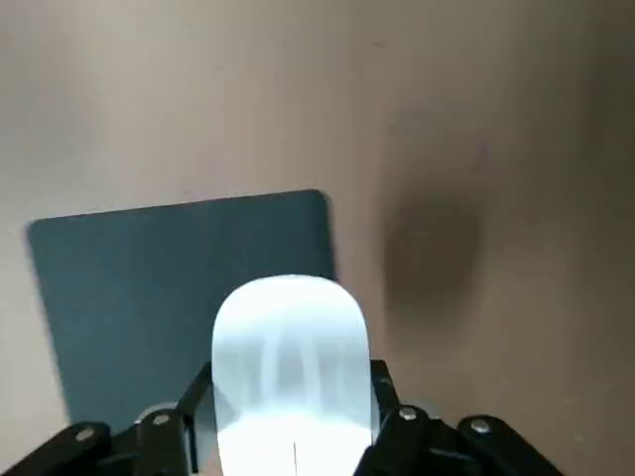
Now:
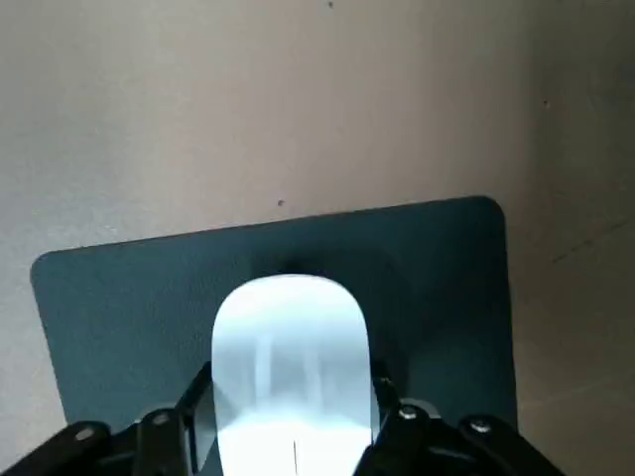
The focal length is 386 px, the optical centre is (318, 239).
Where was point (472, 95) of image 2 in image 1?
[307, 125]
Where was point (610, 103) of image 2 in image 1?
[395, 133]
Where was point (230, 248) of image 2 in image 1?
[154, 220]
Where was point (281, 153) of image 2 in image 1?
[186, 159]
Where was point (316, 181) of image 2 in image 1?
[208, 178]
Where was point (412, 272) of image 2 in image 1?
[271, 238]
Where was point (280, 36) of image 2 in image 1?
[184, 85]
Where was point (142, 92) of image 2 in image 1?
[96, 118]
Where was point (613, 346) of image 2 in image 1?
[404, 290]
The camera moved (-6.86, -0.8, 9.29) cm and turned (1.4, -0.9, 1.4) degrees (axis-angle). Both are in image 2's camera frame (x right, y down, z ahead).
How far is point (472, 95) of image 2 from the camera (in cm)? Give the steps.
Same point in image 1: (307, 125)
Lens distortion: small
Corrected for the turn = (307, 125) rotated by (-1.4, 0.9, -1.4) degrees = (310, 135)
Disparity in x = 310 - 472 = -162 px
Pixels from centre = 310 - 318 = -8 px
Depth = (focal length × move right - pixels from centre × move ahead) / disparity = (386 × (-6.86) - (-8) × 9.29) / (-162) = (-2647.96 - (-74.32)) / (-162) = -2573.64 / (-162) = 15.9 cm
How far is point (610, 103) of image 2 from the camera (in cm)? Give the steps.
Same point in image 1: (395, 133)
Lens distortion: small
Corrected for the turn = (395, 133) rotated by (-1.4, 0.9, -1.4) degrees = (398, 141)
Disparity in x = 398 - 610 = -212 px
Pixels from centre = 398 - 318 = 80 px
Depth = (focal length × move right - pixels from centre × move ahead) / disparity = (386 × (-6.86) - 80 × 9.29) / (-212) = (-2647.96 - 743.2) / (-212) = -3391.16 / (-212) = 16.0 cm
